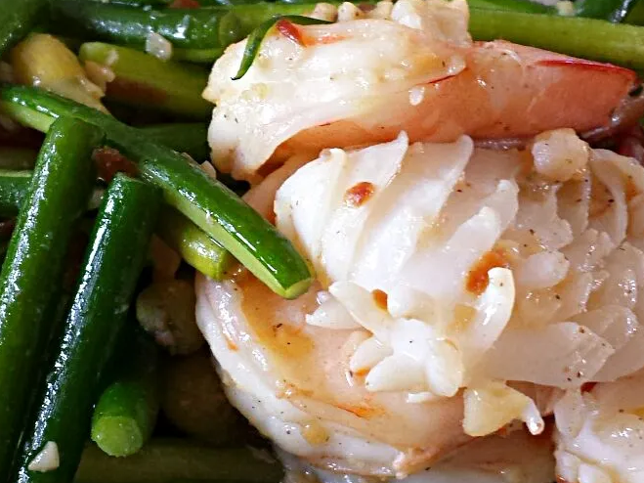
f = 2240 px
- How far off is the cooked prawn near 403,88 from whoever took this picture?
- about 0.224 metres
